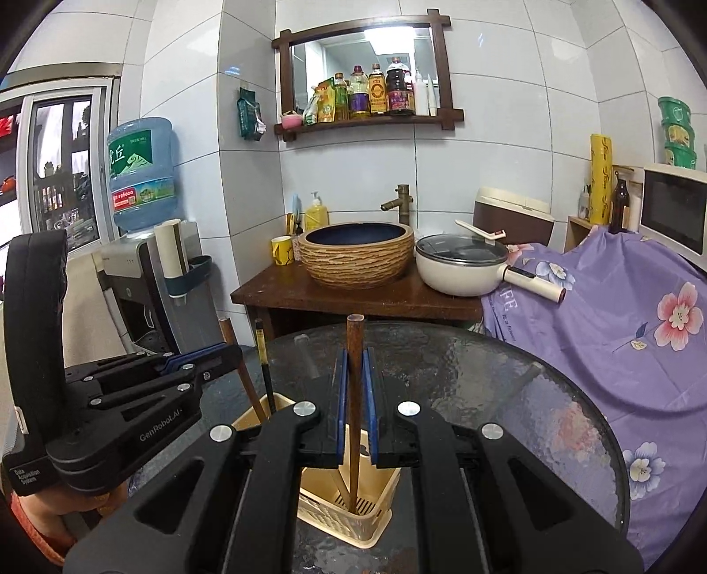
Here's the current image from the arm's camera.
Range to the spot at (528, 356)?
The spot at (528, 356) has a depth from the camera of 46.6 centimeters.
Please determine how far apart the spot at (571, 367) and the spot at (200, 224) are.
As the crow flies, the spot at (571, 367) to the spot at (200, 224) is 122.4 centimeters.
need distance the spot at (191, 121) to the spot at (528, 356)
The straight-line distance between the spot at (191, 121) and the spot at (528, 356) is 122.0 centimeters.
I'd like the distance from the camera to the spot at (200, 224).
The depth of the spot at (200, 224) is 87.0 centimeters.
How distant is the spot at (318, 209) from the spot at (402, 426)?
The distance from the spot at (402, 426) to the spot at (318, 209) is 109.7 centimeters.
Is the spot at (517, 322) more distant from the camera than 110 centimeters? Write 1 for yes and 0 for no.
0
